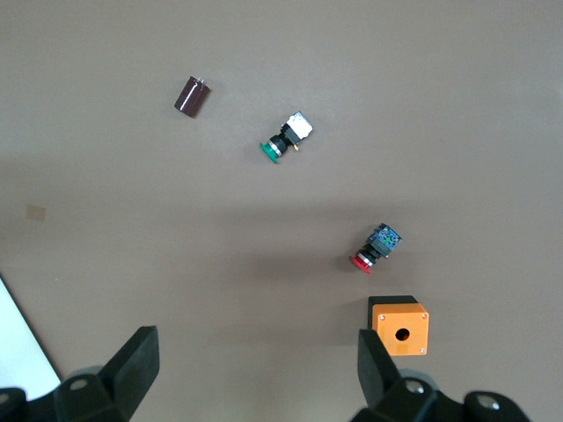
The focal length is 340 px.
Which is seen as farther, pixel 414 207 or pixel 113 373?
pixel 414 207

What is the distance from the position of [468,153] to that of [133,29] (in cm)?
54.1

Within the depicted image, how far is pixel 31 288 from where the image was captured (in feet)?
1.878

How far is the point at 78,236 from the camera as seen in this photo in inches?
21.86

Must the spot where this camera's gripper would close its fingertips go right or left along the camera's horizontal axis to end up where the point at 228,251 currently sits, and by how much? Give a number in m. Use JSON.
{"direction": "left", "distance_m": 0.080}

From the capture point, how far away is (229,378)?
599mm

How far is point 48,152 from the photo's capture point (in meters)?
0.531

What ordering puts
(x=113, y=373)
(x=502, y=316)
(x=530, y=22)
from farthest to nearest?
(x=502, y=316), (x=530, y=22), (x=113, y=373)

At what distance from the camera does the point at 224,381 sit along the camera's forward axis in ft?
1.971

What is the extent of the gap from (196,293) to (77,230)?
219mm

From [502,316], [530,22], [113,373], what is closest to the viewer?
[113,373]

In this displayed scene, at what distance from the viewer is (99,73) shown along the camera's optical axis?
509 mm

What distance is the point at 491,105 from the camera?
0.514m

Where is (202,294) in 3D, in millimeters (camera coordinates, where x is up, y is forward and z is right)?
(-137, 572, -136)

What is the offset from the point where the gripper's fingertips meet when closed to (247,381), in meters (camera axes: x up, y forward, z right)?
(-0.240, 0.436, -0.053)

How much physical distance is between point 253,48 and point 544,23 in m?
0.426

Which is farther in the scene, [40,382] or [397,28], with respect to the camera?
[40,382]

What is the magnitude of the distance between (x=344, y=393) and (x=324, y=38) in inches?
23.27

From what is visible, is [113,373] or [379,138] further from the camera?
[379,138]

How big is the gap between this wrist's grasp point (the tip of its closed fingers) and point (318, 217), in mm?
392

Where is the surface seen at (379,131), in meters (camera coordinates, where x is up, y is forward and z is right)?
(0.124, 0.522, 0.147)

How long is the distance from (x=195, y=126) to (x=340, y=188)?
0.245 m

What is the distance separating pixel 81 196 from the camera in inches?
21.39

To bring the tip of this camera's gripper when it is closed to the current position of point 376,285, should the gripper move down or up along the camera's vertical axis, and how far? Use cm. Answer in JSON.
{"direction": "down", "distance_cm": 6.2}

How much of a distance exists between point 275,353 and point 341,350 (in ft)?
0.376

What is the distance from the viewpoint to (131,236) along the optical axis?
1.820 ft

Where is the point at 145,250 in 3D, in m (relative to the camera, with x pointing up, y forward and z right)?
(-0.062, 0.559, -0.227)
